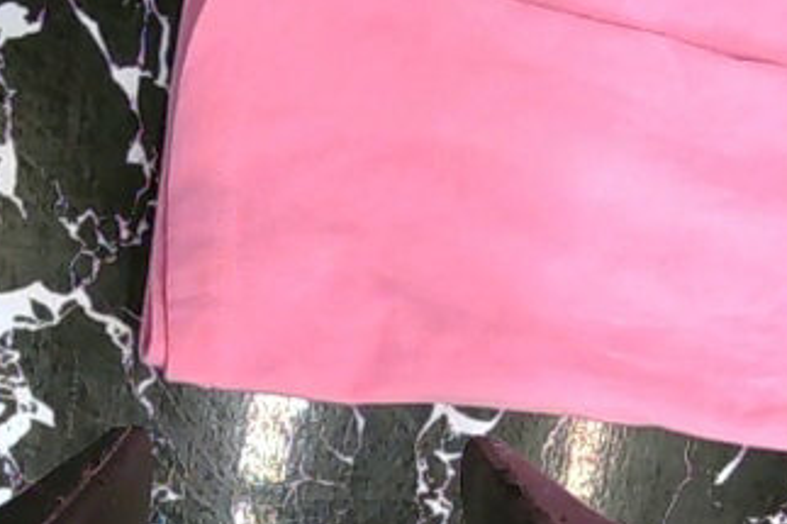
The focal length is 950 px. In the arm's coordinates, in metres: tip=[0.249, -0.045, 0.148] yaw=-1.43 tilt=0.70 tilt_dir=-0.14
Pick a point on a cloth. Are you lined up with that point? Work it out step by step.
Cloth: pixel (632, 81)
Spot straight below the gripper: (208, 317)
Offset right in the image ≈ 0.134 m
Offset up in the image ≈ 0.069 m
Image right, in the arm's axes = (cos(yaw), sin(yaw)) = (cos(-1.43), sin(-1.43)) = (0.140, -0.990)
Image up, in the arm's axes = (-sin(yaw), cos(yaw)) = (0.990, 0.140)
Move = offset right · image right + offset up · image up = 0.134 · (0.140, -0.990) + 0.069 · (0.990, 0.140) = (0.087, -0.123) m
Target = tip + move = (0.249, -0.045) + (0.087, -0.123) = (0.336, -0.168) m
Distance to move = √(0.087² + (-0.123)²) = 0.151 m
Lined up (within 0.02 m)? 0.151 ≥ 0.02, so no
